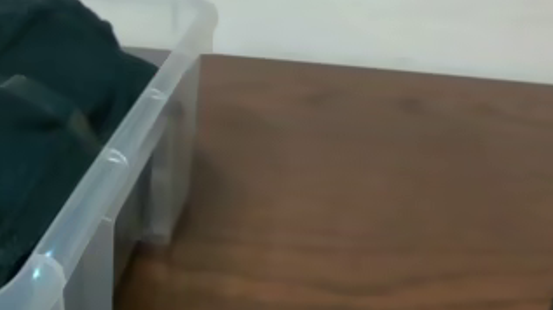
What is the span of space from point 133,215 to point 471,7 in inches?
16.49

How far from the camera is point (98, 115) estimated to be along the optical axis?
0.26 m

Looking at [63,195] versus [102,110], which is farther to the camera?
[102,110]

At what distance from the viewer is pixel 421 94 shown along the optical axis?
1.843 feet

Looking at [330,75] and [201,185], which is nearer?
[201,185]

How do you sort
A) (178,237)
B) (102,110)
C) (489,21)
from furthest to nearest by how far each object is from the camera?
(489,21) > (178,237) > (102,110)

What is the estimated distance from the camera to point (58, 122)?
239 millimetres

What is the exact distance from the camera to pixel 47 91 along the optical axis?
25.2cm

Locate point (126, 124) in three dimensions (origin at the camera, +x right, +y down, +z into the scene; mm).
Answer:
(-59, -12, 220)

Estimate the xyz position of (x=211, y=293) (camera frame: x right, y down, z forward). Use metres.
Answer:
(-0.037, 0.079, 0.328)

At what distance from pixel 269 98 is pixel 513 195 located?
229 mm

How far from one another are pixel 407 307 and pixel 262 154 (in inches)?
6.91

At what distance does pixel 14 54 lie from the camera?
268 millimetres

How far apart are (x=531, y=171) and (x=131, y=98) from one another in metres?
0.33

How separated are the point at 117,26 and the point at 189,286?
6.65 inches

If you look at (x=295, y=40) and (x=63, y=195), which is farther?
(x=295, y=40)

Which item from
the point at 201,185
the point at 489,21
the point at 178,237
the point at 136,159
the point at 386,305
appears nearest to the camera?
the point at 136,159

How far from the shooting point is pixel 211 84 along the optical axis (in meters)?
0.56

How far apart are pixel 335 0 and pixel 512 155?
23.5 centimetres

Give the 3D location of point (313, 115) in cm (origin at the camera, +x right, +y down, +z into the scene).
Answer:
(3.3, -3.6, 51.1)

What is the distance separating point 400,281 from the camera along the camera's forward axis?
0.34 meters

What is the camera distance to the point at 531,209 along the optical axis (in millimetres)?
414

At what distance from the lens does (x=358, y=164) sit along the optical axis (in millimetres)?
449
